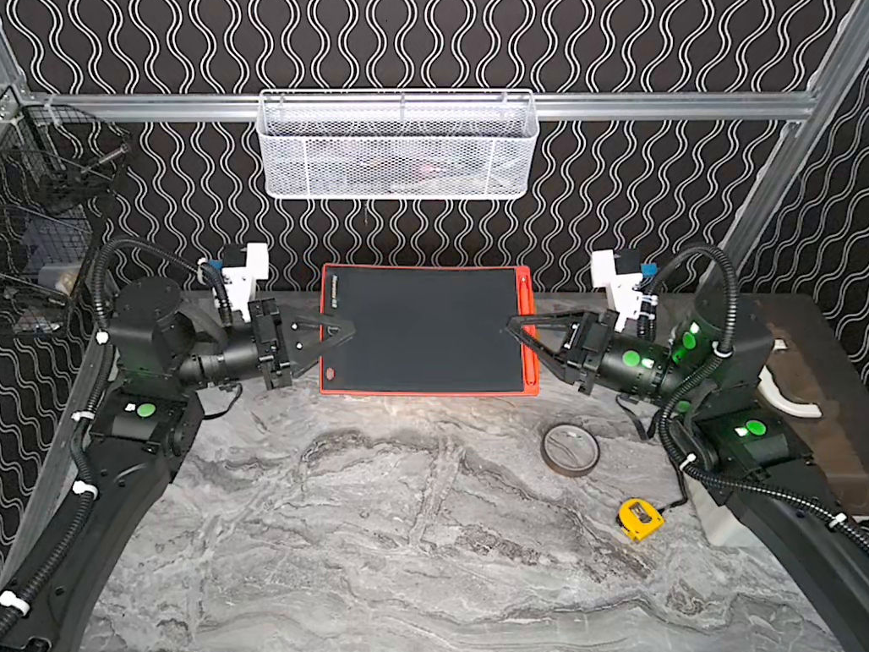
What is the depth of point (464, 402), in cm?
107.3
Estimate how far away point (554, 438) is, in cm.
103.2
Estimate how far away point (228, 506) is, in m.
0.95
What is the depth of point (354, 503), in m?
0.96
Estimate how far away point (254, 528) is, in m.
0.93
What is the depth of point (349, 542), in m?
0.92
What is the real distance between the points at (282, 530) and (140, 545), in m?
0.20
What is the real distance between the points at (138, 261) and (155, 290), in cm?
72.7
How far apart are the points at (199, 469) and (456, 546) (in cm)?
41.4
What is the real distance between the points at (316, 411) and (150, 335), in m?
0.55
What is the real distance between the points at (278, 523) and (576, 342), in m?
0.54
